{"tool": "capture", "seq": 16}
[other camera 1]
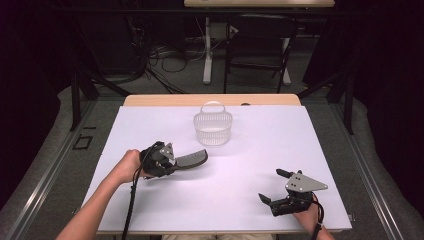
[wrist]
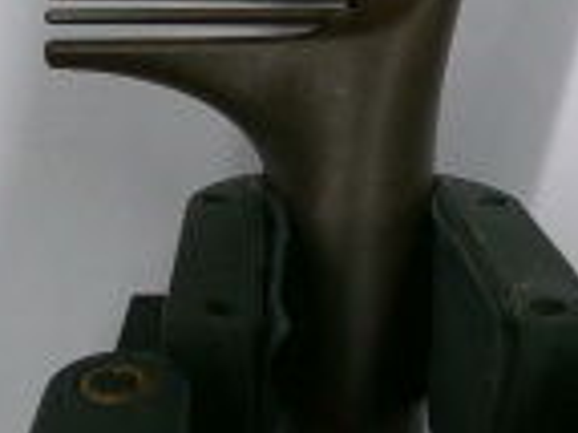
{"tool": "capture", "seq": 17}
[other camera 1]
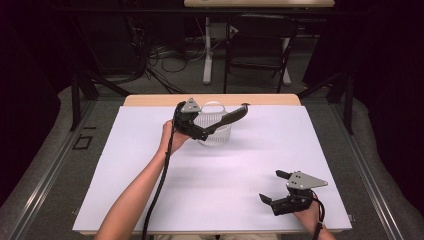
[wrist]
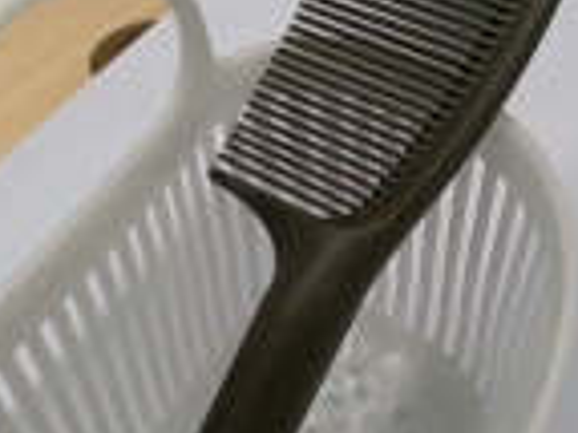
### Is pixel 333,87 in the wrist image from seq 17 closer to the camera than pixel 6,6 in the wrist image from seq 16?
No.

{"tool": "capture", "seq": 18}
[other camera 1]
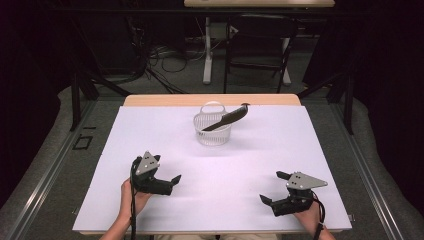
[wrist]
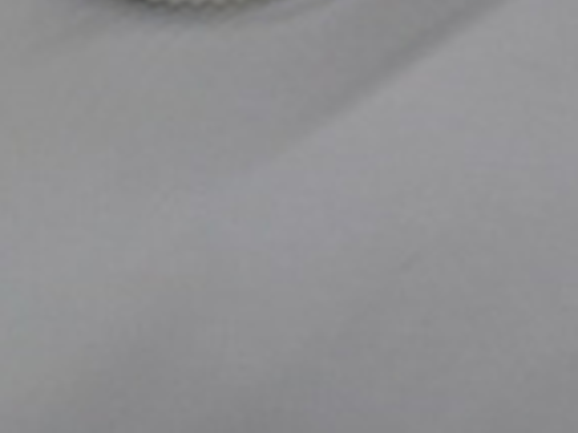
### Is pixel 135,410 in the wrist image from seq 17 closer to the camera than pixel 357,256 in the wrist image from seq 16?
No.

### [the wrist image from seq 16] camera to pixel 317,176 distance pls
0.098 m.

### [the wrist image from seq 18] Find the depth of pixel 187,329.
0.190 m.

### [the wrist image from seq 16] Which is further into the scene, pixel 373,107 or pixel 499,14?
Pixel 499,14.

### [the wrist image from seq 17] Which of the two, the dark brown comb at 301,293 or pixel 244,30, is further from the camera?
Pixel 244,30.

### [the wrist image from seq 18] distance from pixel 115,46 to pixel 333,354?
0.120 m.

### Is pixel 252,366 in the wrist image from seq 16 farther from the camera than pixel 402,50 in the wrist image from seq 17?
No.

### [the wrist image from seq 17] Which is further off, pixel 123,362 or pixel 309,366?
Pixel 123,362.

